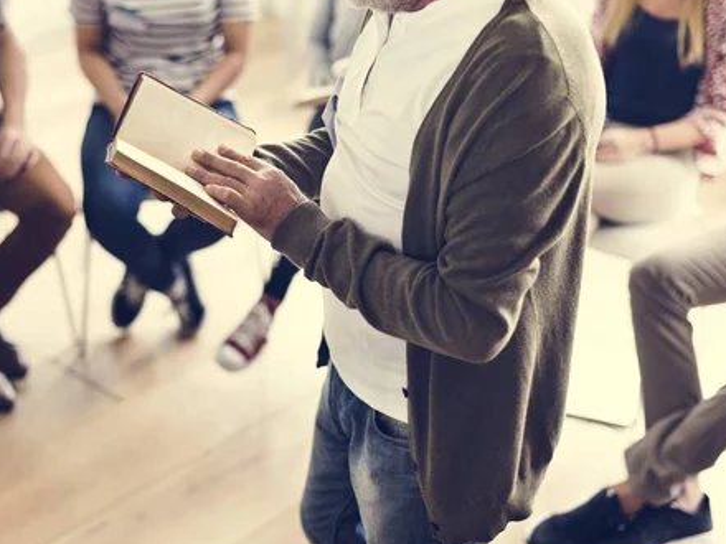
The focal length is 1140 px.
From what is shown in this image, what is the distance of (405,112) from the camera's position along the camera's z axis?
1286mm

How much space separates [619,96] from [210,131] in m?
1.42

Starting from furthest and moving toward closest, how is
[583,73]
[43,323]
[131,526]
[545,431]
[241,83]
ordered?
[241,83] → [43,323] → [131,526] → [545,431] → [583,73]

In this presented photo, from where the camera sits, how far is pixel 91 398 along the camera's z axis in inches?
105

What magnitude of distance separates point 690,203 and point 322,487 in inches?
51.4

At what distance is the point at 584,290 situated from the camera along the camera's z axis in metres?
3.29

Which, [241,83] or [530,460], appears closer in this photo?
[530,460]

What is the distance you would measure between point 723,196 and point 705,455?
6.08ft

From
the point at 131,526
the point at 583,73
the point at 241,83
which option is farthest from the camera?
the point at 241,83

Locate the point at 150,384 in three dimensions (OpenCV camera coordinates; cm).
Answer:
(-51, 27, 273)

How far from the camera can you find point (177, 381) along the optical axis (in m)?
2.75

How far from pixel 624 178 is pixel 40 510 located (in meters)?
1.40

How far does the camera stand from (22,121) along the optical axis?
2.69 meters

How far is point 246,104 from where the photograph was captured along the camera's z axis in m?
4.22

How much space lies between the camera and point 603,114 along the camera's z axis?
4.18 feet

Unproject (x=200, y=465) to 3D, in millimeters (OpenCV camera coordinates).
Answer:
(-352, 420, 2473)

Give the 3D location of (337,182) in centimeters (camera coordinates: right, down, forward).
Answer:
(-3, -11, 142)

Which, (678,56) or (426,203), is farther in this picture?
(678,56)

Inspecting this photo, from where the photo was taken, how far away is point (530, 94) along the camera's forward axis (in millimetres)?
1151

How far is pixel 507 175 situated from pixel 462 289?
13cm

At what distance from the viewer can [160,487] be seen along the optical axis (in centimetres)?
240

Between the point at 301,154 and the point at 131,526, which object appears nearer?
the point at 301,154

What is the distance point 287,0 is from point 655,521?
3392 mm
